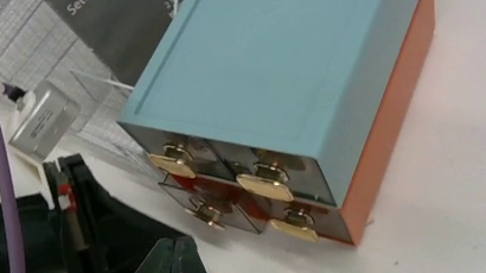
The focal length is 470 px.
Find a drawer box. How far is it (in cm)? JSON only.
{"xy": [286, 31], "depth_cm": 32.2}
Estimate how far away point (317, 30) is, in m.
0.310
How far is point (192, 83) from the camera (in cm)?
34.0
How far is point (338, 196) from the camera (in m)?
0.308
